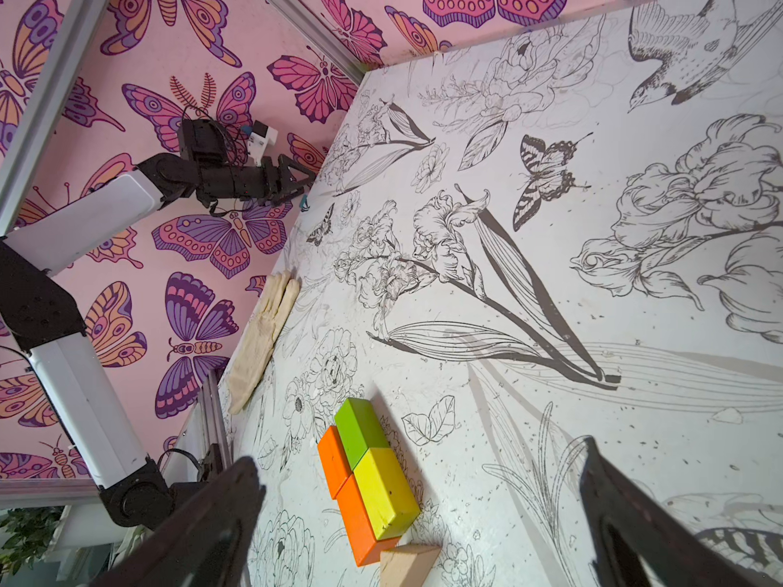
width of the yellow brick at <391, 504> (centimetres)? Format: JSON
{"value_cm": 4.1}
